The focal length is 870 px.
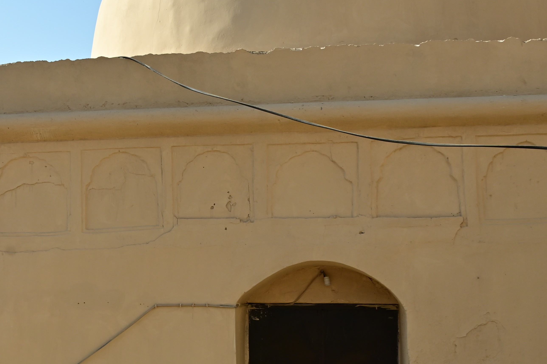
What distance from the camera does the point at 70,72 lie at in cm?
625

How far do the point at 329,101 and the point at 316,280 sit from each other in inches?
51.0

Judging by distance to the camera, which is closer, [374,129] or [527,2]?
[374,129]

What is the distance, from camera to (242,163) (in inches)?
241

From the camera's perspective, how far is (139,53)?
7.10m

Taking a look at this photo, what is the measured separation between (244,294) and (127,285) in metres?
0.82

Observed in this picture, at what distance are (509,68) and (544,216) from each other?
3.35 feet

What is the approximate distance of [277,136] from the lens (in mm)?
6127

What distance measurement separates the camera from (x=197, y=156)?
6130 millimetres

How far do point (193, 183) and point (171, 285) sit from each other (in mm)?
724

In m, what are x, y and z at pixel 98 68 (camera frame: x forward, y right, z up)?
(6.23, -1.25, 0.81)

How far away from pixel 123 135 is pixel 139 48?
124cm

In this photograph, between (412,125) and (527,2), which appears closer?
(412,125)

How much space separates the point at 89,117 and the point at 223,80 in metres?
0.97

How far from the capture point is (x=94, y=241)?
6054 millimetres

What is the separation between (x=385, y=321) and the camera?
254 inches

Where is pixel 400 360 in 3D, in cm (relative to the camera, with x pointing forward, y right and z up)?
(621, 89, -126)

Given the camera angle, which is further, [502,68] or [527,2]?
[527,2]

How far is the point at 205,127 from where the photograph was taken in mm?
6080

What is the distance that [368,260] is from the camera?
5951mm

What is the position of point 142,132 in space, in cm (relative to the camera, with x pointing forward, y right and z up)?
(612, -92, 34)
